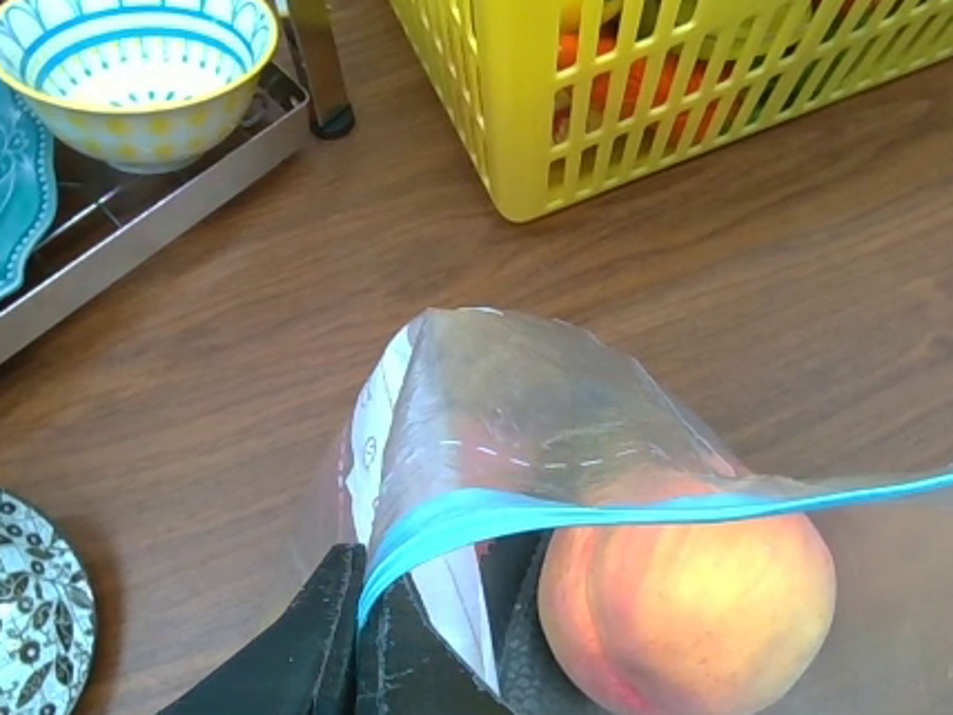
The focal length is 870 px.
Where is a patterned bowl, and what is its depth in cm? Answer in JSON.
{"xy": [139, 59], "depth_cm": 41.2}
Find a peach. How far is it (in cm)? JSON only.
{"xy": [682, 627], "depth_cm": 21.9}
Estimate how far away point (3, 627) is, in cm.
36.5
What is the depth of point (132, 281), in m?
0.422
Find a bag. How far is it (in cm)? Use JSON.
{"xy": [896, 627], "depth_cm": 34.6}
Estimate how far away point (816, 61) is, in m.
0.368
